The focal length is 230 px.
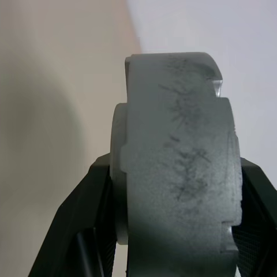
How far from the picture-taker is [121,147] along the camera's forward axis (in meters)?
0.063

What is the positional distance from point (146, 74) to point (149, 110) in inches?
0.56

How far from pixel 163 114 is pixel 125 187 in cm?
2.4

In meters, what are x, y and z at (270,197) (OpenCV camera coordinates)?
(0.038, 0.017, 0.062)

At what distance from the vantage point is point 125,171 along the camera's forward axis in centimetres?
6.1

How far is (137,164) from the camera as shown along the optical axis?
0.061 meters

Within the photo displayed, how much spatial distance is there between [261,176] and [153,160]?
38mm

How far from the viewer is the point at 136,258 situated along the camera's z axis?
0.198 feet

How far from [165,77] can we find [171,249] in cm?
5.0

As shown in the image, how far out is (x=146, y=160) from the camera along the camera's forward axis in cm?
6.1

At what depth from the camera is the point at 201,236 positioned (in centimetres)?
5.7

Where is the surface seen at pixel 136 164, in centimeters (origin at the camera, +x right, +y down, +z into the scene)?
(0.0, 0.7, 6.1)

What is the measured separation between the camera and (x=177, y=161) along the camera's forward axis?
6.0 cm

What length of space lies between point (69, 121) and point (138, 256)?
0.475ft

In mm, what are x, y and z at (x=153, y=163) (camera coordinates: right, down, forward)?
(4, 7, 60)

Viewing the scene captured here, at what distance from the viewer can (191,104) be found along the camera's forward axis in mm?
66

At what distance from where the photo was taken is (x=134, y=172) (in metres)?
0.061
